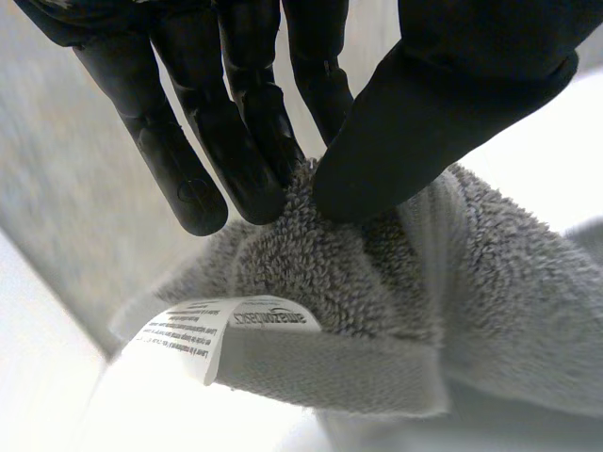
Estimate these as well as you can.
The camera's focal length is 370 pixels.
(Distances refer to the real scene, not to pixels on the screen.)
Can you measure pixel (x=70, y=233) to pixel (x=113, y=233)?
approx. 0.072 m
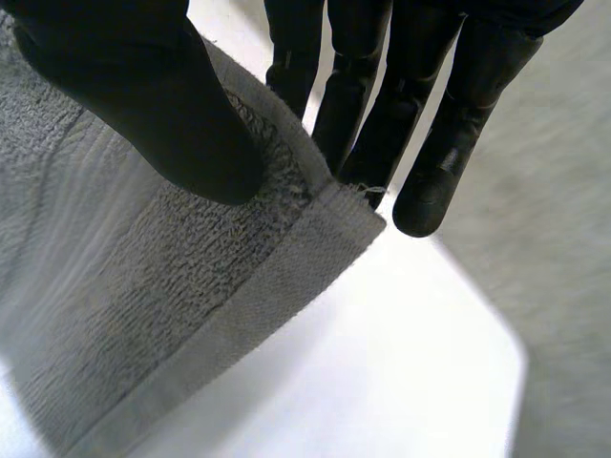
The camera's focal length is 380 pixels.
Can you measure pixel (x=434, y=269) to pixel (x=579, y=149)?
approx. 0.283 m
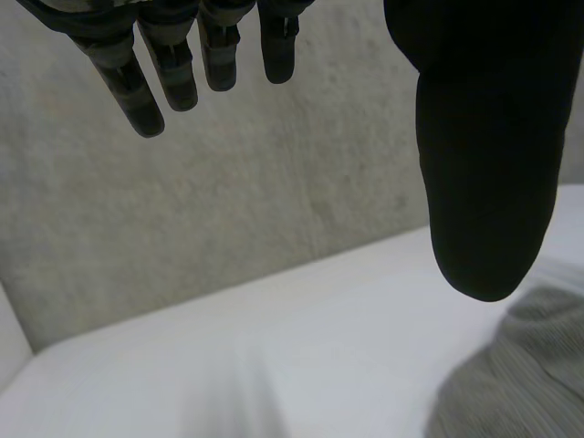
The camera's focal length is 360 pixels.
Can you measure pixel (x=164, y=334) to pixel (x=192, y=301)?
approx. 0.108 m
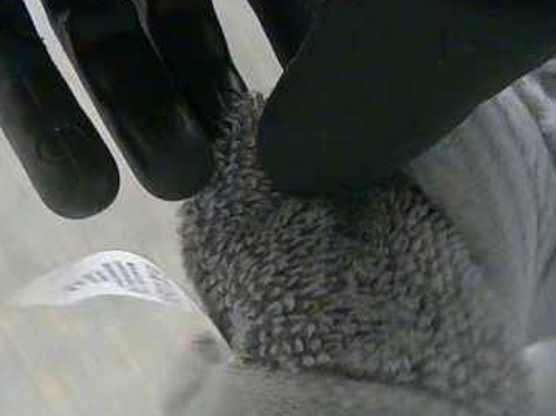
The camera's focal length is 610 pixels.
Can you measure pixel (x=144, y=344) to pixel (x=45, y=252)?
approx. 0.136 m
